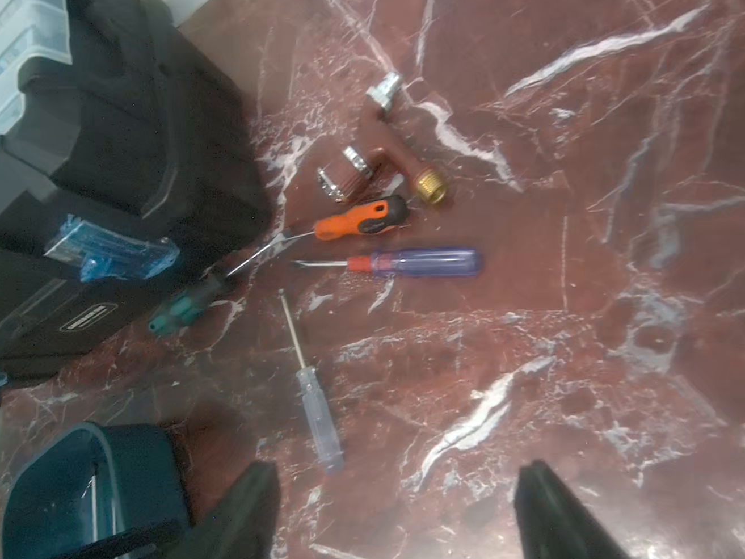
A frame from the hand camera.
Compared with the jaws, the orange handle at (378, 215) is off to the left.
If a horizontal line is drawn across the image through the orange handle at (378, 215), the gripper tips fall below it.
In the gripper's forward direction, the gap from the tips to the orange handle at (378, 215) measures 21.3 centimetres.
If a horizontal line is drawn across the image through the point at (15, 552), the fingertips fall above it.
